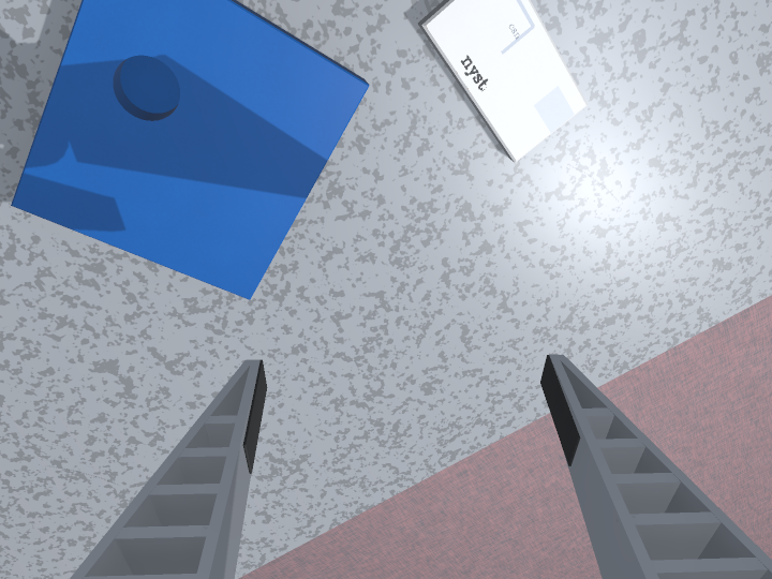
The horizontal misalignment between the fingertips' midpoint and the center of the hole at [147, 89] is 92 millimetres.
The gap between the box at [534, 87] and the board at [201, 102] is 24 millimetres.
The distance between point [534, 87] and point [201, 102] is 111 millimetres.
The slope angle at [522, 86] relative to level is 0 degrees.
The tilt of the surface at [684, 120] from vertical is 90 degrees.
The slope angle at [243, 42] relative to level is 0 degrees.
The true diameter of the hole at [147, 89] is 19 millimetres.
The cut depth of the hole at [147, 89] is 10 millimetres.
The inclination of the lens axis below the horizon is 58 degrees.
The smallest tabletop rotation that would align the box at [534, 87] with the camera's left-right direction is 52 degrees.
